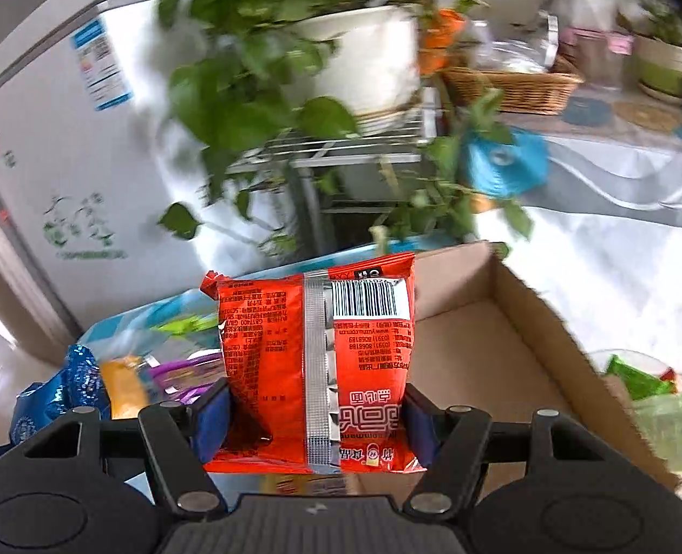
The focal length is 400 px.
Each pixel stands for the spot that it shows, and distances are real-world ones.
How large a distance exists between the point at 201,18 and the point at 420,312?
0.360 metres

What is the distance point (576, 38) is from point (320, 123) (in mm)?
508

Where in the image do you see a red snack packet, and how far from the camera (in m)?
(317, 361), 0.124 m

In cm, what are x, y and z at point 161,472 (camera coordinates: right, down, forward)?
(-3.1, 3.4, 6.0)

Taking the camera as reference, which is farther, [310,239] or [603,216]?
[310,239]

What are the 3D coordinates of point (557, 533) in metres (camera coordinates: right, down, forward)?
(0.032, 0.037, 0.043)

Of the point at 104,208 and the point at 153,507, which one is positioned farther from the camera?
the point at 104,208

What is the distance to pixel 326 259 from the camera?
0.561 metres

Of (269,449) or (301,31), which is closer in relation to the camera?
(269,449)

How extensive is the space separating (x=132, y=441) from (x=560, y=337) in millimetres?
316

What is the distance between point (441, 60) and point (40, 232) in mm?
762

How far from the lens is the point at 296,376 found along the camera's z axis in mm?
123

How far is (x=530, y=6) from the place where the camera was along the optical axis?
558 mm

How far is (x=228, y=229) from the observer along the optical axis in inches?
22.85

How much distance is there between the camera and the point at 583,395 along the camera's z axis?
27.0 centimetres

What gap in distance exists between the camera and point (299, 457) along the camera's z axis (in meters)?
0.115

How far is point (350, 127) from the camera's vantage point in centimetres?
36.0

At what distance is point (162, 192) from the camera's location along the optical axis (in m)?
0.467
